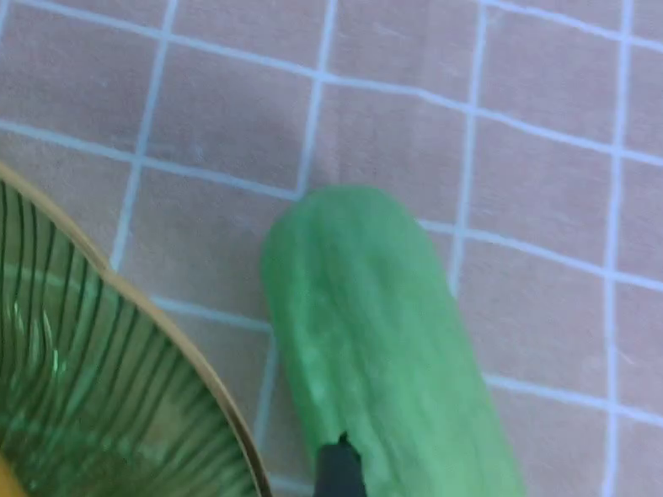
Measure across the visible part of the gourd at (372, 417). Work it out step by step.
Actual size ≈ 4.4 cm
Edge pixels: (307, 442), (482, 377)
Size in pixels = √((482 − 307)² + (442 − 377)²) = 187 px
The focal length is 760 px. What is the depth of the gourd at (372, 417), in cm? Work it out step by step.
Distance from the camera = focal length × actual size / size in pixels = 760 × 4.4 / 187 = 17.9 cm
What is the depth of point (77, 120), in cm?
22.3
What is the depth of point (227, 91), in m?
0.229
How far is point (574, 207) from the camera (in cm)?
23.1
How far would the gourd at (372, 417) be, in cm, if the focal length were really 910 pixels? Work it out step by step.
Distance from the camera = focal length × actual size / size in pixels = 910 × 4.4 / 187 = 21.4 cm
